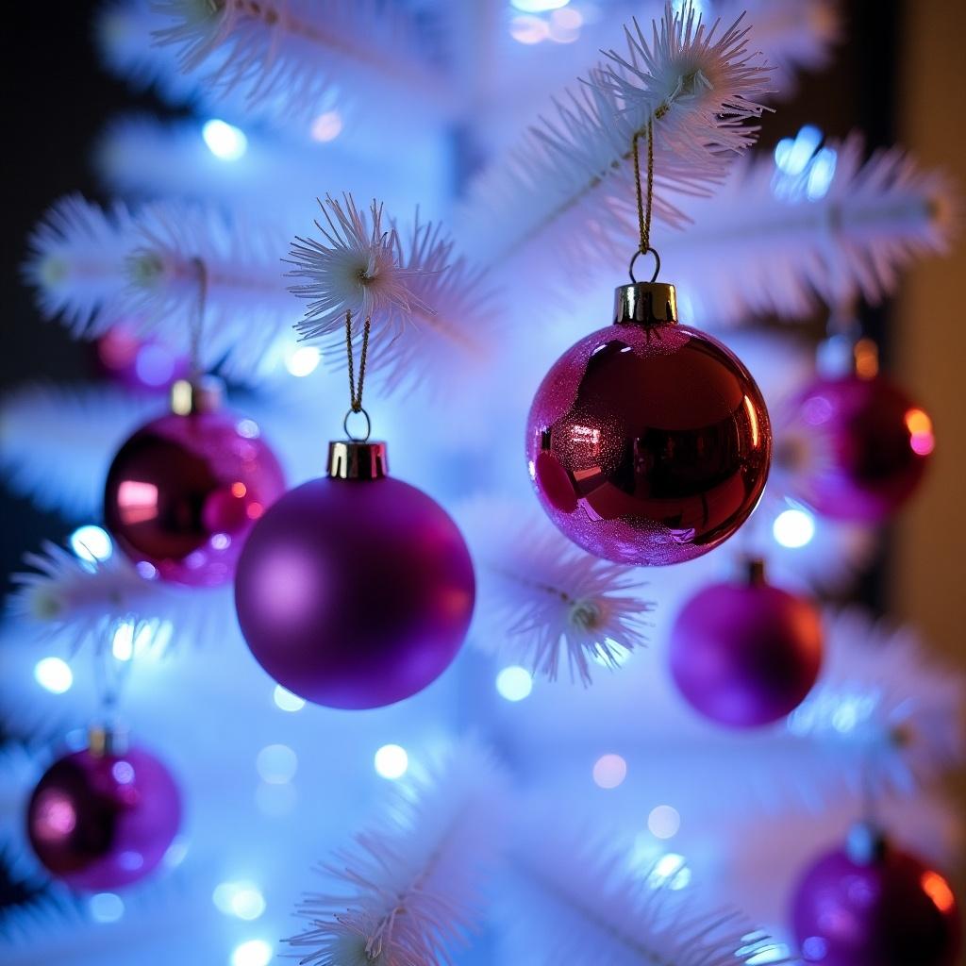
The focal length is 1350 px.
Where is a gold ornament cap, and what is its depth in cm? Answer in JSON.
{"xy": [645, 305], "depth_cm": 34.0}
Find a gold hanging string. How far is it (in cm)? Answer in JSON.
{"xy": [646, 192], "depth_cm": 36.4}
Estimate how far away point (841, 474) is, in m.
0.477
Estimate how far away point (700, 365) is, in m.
0.325
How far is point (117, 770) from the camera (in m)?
0.450
